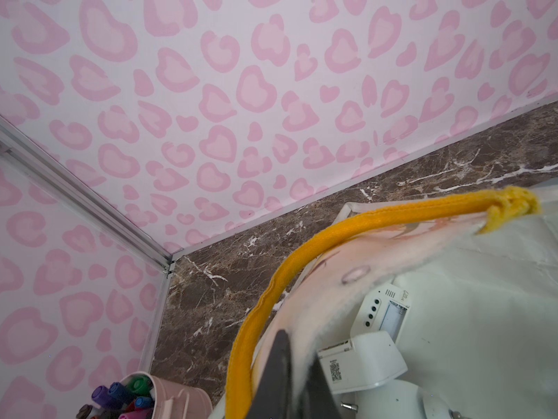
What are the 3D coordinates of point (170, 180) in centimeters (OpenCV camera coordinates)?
(-23.1, -5.8, 51.7)

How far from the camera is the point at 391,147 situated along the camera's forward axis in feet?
1.682

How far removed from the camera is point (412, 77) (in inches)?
16.65

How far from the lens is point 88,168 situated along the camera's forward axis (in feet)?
1.583

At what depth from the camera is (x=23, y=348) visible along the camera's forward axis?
1.207ft

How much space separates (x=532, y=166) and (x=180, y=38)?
604mm

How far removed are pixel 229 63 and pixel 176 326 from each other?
0.467 metres

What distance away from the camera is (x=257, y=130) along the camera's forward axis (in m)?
0.463

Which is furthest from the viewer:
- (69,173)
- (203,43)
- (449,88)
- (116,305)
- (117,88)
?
(116,305)

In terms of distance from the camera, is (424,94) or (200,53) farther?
(424,94)

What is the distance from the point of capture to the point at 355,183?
1.701 ft

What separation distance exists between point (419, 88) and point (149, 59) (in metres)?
0.478

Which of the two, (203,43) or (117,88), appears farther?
(117,88)

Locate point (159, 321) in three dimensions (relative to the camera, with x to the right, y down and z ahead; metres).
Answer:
(-0.250, 0.222, 0.513)

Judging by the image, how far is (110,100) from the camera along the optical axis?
0.409 metres

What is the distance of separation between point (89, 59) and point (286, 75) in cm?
30.2

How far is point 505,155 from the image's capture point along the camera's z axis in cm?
40.1

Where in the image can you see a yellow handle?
[292,261]
